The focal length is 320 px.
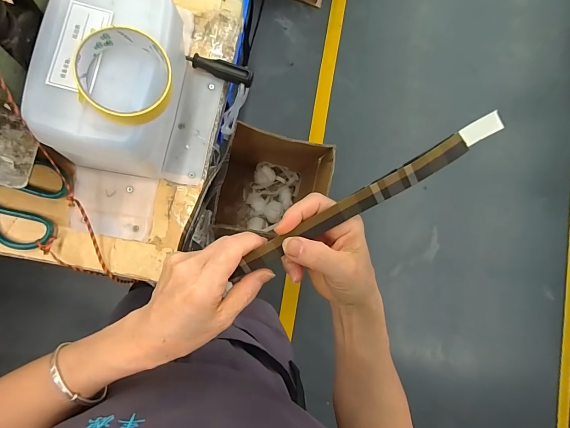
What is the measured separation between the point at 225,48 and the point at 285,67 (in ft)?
3.26

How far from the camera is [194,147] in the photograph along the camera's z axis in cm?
46.0

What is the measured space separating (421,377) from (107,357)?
1.47 meters

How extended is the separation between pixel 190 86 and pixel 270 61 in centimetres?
103.5

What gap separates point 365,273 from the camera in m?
0.25

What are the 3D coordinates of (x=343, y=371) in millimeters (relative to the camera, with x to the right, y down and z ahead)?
(57, 158, 322)

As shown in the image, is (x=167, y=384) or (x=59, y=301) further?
(x=59, y=301)

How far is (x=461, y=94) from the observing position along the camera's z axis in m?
1.68

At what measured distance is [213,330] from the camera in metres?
0.23

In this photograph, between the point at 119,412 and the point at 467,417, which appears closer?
the point at 119,412

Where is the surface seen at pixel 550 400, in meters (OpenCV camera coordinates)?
(1.200, 0.848, 1.509)

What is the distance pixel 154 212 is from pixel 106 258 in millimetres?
89

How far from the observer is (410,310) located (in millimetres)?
1369

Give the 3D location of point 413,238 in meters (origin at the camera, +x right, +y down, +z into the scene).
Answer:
(0.544, 0.106, 1.400)

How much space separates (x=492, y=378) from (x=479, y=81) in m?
1.39

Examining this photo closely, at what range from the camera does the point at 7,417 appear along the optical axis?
8.74 inches

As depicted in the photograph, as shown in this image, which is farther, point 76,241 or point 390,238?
point 390,238

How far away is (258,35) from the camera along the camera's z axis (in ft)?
4.49

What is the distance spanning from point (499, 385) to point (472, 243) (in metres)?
0.64

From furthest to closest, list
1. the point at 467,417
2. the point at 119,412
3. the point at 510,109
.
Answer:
the point at 510,109 → the point at 467,417 → the point at 119,412

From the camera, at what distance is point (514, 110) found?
165.6 centimetres

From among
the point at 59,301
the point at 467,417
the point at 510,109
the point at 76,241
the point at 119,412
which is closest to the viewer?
the point at 119,412

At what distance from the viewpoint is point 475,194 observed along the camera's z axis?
59.05 inches
